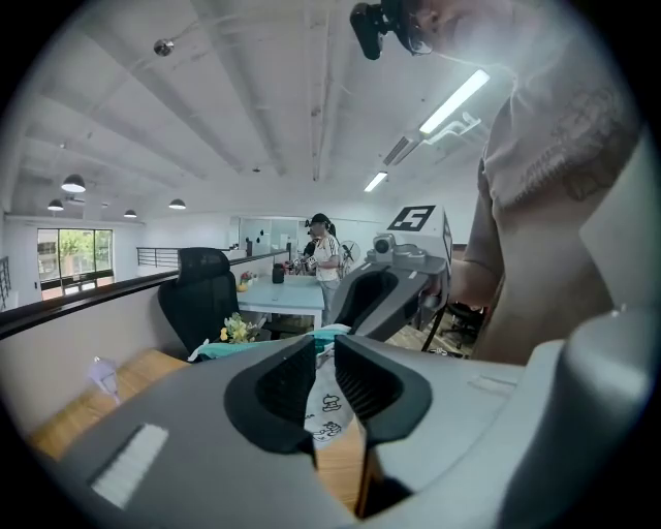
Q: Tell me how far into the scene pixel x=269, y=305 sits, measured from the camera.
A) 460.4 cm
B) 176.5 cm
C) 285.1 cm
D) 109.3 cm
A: D) 109.3 cm
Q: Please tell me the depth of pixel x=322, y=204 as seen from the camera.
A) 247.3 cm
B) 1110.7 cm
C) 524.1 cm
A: C) 524.1 cm
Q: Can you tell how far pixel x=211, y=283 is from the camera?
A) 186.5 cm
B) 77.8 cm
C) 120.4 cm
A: B) 77.8 cm
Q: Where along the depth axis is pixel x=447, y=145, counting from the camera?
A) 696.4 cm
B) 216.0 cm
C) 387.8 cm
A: B) 216.0 cm
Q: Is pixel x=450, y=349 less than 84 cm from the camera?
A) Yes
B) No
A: B) No
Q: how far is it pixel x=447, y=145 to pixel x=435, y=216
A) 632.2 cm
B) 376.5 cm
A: B) 376.5 cm
